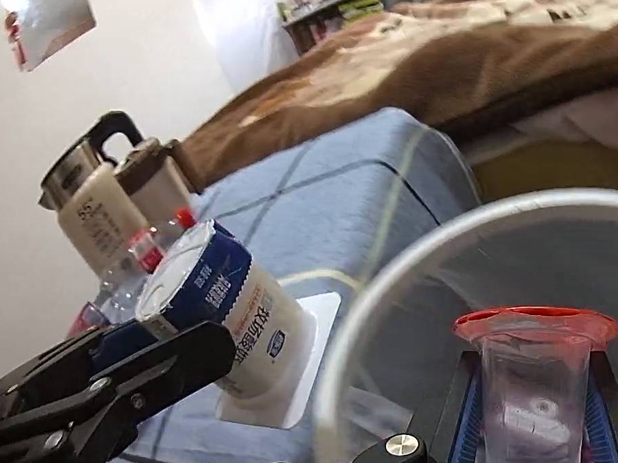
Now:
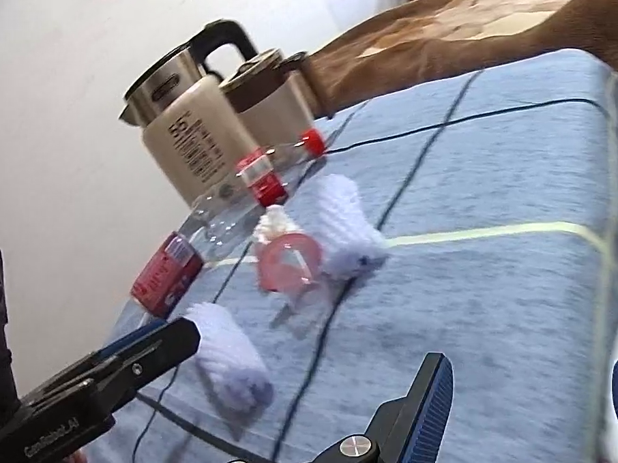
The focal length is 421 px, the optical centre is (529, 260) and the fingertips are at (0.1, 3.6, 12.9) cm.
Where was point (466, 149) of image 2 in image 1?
[284, 217]
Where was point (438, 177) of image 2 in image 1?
[261, 242]
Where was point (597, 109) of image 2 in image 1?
[385, 167]
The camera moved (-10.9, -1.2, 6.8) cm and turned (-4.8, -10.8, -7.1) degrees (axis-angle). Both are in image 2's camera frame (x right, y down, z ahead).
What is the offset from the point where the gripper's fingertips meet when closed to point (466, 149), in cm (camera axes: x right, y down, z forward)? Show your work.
In image 1: (284, 217)
Lens distortion: too large to triangulate
Depth ≈ 31.7 cm
Right of the camera ≈ -4.9 cm
Down from the camera ≈ -8.7 cm
Offset = (right, down, depth) - fingertips = (-4.9, -8.7, 31.7) - (0.1, 3.6, 12.9) = (-5.0, -12.3, 18.8) cm
If I closed now, would that point be between the fingertips? no
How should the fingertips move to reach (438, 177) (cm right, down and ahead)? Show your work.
In image 1: (261, 242)
Lens distortion: too large to triangulate
Depth ≈ 29.7 cm
Right of the camera ≈ -6.6 cm
Down from the camera ≈ -6.1 cm
Offset = (right, down, depth) - fingertips = (-6.6, -6.1, 29.7) - (0.1, 3.6, 12.9) = (-6.7, -9.7, 16.8) cm
If I closed now, would that point be between the fingertips? no
